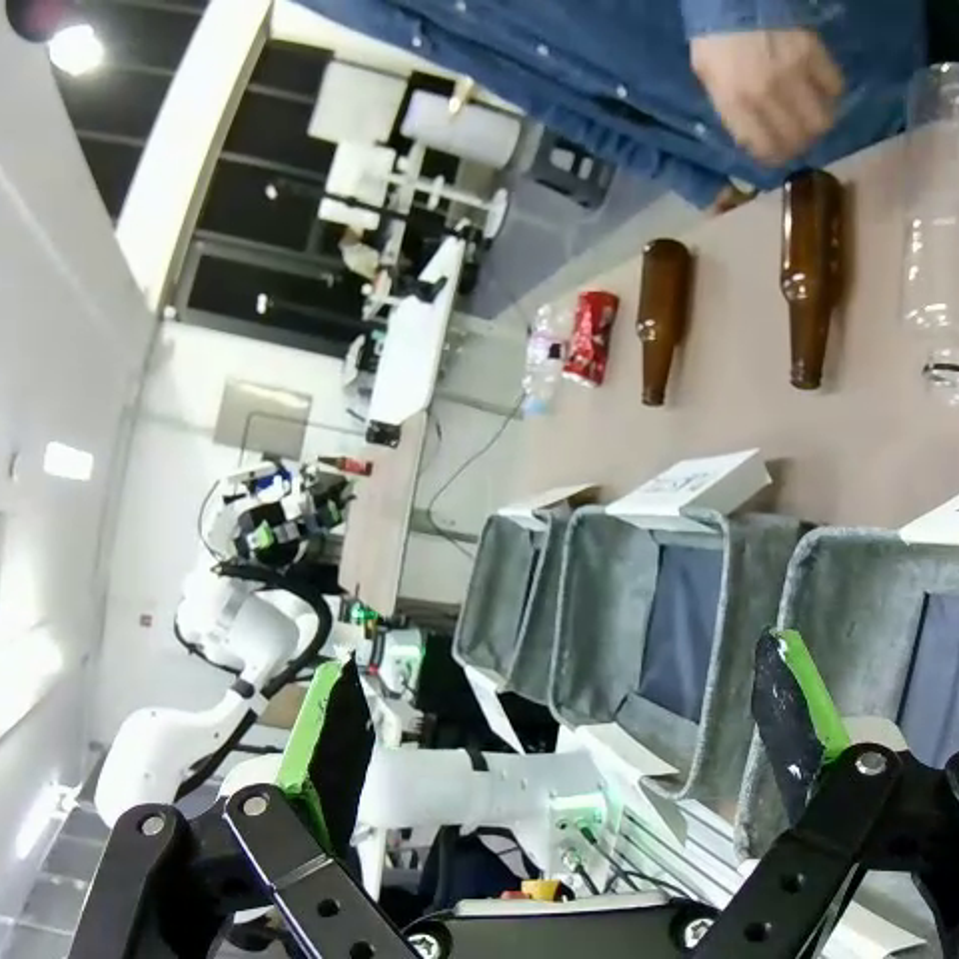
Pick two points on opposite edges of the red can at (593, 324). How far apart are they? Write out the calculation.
Real size ≈ 11.9 cm
Opposite edges: (582, 381), (599, 293)
Apparent size = √((599 - 582)² + (381 - 293)²) = 90 px
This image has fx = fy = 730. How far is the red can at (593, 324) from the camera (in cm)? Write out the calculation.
Distance = focal length × real size / apparent size = 730 × 11.9 / 90 = 96.5 cm
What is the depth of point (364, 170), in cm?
417.9
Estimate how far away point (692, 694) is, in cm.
60.6
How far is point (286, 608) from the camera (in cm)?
94.6
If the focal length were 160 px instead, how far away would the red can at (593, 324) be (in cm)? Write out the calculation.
Distance = focal length × real size / apparent size = 160 × 11.9 / 90 = 21.2 cm
